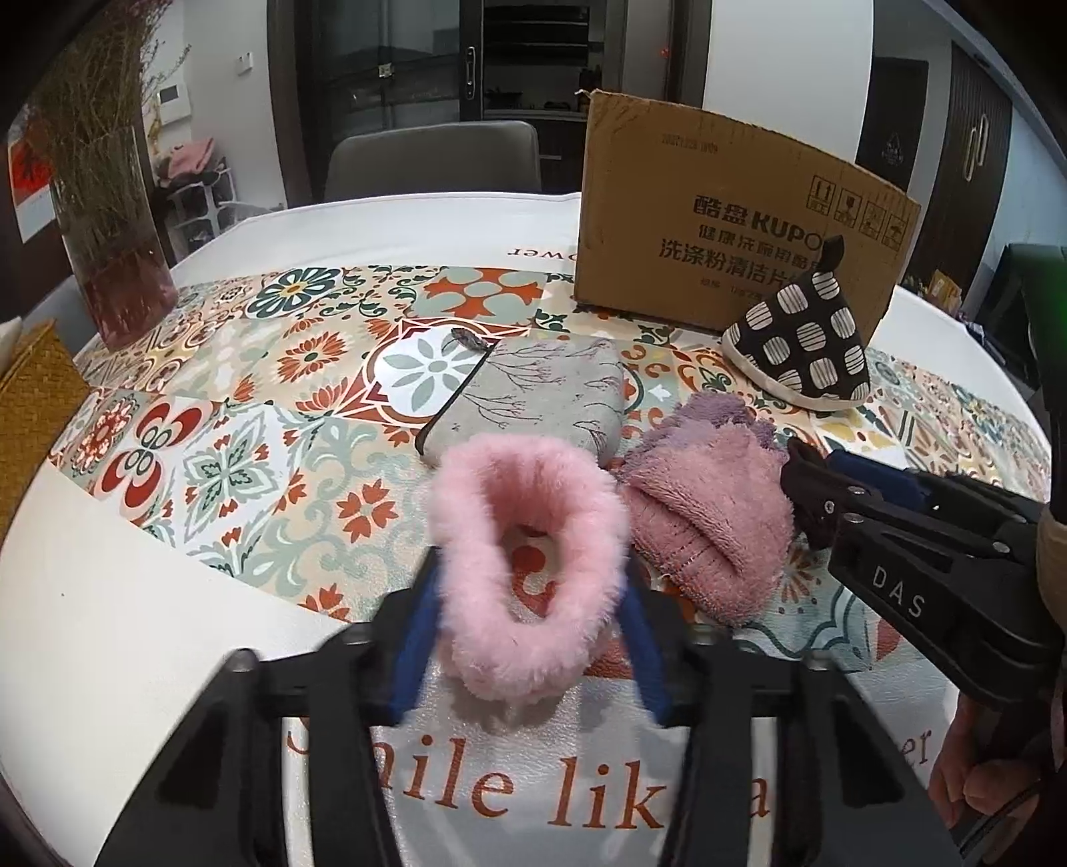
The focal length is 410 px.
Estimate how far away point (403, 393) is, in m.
0.212
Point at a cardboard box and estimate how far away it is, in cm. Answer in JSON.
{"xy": [701, 209], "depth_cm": 19.5}
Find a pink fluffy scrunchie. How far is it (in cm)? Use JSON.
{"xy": [494, 483], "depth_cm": 12.3}
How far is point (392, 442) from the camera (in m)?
0.189
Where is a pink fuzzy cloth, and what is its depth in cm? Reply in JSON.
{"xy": [709, 507], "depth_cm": 13.4}
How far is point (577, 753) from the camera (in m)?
0.105
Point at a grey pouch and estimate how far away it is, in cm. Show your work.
Position in the image: (561, 389)
Edge pixels: (451, 398), (623, 405)
Apparent size = √((623 - 451)² + (405 - 398)²) = 172 px
True size ≈ 8.1 cm
Depth = focal length × true size / apparent size = 410 × 8.1 / 172 = 19.3 cm
